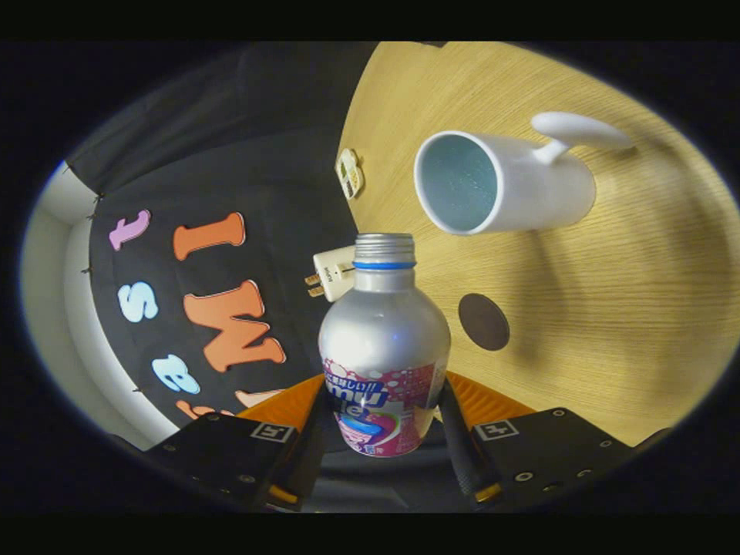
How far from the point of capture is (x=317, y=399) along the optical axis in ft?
0.337

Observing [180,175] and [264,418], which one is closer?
[264,418]

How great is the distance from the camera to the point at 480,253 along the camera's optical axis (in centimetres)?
25.5

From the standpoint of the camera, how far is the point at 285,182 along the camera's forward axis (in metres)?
0.755

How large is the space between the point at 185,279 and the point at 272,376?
1.579ft

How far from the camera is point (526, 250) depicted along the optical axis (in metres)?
0.192

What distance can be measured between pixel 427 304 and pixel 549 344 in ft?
0.582

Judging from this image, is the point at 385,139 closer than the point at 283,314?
Yes

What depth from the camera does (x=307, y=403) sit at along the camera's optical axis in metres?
0.098

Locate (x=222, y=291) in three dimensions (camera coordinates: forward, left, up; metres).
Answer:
(0.717, 0.477, -0.048)

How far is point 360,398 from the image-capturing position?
0.095m

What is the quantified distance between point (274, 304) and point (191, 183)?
59.9 centimetres

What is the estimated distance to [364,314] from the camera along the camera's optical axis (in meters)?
0.097

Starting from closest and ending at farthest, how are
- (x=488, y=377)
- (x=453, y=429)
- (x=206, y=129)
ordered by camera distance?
1. (x=453, y=429)
2. (x=488, y=377)
3. (x=206, y=129)

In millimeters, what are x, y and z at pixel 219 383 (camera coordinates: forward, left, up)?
(707, 540, -423)

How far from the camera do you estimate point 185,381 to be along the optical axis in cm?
67.2

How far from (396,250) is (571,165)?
0.129 meters

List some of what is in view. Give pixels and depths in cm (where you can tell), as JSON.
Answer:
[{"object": "silver bottle", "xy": [383, 339], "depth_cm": 9.1}, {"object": "round dark brown coaster", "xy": [483, 321], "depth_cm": 28.6}, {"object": "white cup", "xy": [506, 185], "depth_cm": 9.7}, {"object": "white plug adapter", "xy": [333, 274], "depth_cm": 49.0}, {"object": "small pale tag", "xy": [349, 173], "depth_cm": 52.4}, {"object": "wooden table", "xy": [649, 308]}]
